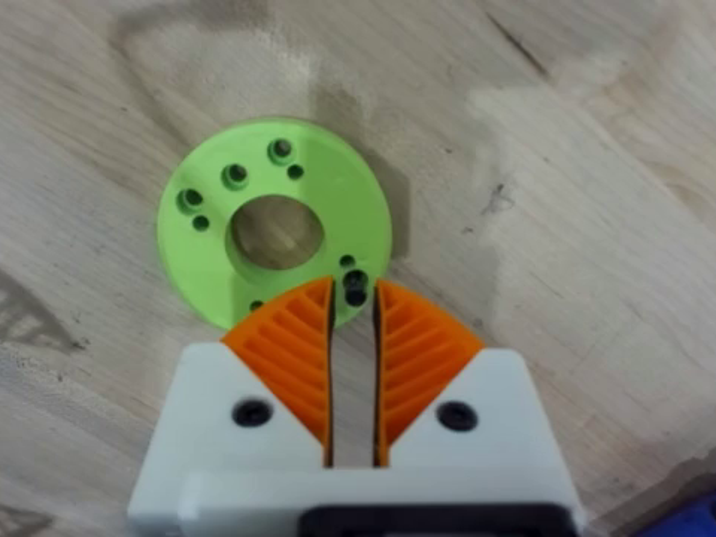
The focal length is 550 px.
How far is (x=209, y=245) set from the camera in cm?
20.2

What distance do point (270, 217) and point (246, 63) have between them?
0.192ft

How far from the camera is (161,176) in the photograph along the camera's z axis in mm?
210

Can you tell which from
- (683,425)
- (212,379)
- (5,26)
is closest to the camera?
(212,379)

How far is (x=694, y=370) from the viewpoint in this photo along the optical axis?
0.264m

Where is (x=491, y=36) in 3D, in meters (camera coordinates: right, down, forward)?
(0.048, -0.084, 0.198)

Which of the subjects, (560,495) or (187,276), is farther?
(187,276)

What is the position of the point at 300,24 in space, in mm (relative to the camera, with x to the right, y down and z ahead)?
(-21, -87, 192)

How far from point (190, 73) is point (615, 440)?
259 millimetres

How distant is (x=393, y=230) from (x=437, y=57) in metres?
0.068

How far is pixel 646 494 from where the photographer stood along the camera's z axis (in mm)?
294

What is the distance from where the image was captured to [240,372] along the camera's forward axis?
4.98 inches

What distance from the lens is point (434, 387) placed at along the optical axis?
128 millimetres

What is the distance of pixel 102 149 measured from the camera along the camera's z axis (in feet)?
0.668

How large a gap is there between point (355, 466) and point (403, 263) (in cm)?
11.1

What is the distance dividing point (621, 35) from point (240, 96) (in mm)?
141

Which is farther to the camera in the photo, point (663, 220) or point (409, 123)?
point (663, 220)

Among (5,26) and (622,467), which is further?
(622,467)

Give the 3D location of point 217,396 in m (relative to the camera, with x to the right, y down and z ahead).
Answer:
(-0.031, 0.028, 0.119)

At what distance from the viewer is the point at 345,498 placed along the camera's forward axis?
0.093 m

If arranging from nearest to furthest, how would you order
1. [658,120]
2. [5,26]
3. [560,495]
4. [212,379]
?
[560,495]
[212,379]
[5,26]
[658,120]

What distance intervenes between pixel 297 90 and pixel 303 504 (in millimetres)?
152

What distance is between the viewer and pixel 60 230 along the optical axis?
0.215m
